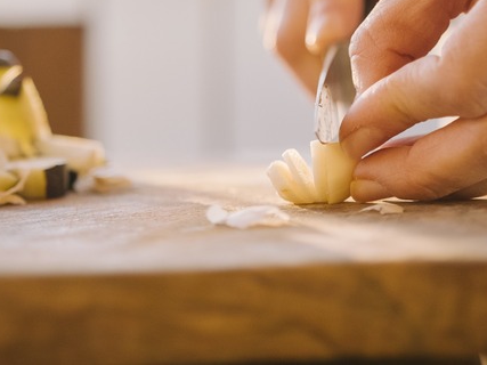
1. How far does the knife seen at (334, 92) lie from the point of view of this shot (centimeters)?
38.7 centimeters
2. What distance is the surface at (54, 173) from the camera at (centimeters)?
37.8 centimeters
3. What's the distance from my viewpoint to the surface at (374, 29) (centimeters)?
33.7 centimeters
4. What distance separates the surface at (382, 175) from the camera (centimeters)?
33.6 centimeters
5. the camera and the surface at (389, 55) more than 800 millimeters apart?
Nope
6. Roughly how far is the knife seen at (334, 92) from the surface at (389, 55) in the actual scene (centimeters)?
4.7 centimeters
